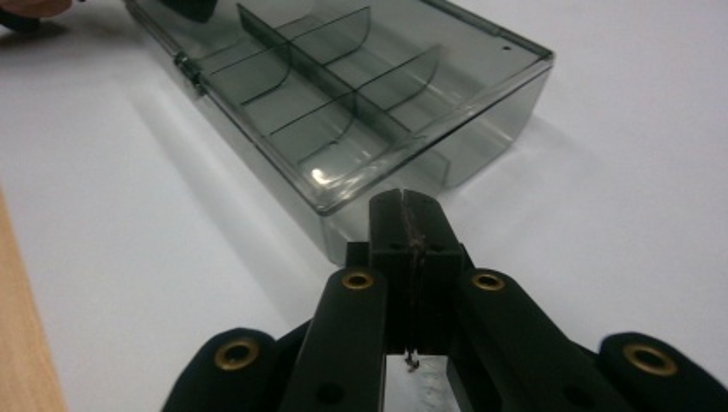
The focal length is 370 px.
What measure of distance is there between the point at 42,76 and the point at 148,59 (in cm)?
6.6

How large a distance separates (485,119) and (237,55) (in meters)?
0.171

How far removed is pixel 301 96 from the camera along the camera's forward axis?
21.3 centimetres

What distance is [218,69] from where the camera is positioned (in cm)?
22.9

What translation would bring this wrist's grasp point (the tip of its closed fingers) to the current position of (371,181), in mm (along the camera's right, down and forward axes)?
(-6, -17, 7)

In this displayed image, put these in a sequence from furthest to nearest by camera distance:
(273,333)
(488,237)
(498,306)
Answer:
(488,237) → (273,333) → (498,306)

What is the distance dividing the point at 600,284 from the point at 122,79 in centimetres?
28.3

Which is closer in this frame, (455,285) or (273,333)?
(455,285)

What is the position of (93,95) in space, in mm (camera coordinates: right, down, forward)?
(-164, -68, 226)

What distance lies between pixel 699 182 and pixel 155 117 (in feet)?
0.928

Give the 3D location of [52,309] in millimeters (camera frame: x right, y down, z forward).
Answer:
(-122, 40, 145)

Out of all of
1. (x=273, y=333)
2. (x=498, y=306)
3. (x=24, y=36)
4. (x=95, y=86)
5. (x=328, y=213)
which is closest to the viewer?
(x=498, y=306)

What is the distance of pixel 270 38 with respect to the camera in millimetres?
221

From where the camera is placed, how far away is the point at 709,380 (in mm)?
51

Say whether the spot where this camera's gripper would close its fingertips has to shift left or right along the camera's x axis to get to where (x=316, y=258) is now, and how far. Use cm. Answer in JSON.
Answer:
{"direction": "left", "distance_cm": 2.8}

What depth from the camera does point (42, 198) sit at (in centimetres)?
17.8

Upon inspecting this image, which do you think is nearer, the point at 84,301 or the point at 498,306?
the point at 498,306

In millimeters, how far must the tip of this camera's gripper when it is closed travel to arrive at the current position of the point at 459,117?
54

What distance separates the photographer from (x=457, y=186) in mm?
176

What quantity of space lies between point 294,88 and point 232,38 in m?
0.067

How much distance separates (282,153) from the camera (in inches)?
5.00

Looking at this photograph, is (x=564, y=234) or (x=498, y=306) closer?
(x=498, y=306)

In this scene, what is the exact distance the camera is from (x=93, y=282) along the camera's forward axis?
5.96 inches

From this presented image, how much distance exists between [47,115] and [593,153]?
11.91 inches

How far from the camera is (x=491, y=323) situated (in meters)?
0.062

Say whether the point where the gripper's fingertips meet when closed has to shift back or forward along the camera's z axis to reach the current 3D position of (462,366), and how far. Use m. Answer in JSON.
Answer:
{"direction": "back", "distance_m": 0.039}

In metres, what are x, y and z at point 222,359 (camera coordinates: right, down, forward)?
(-0.022, 0.024, 0.058)
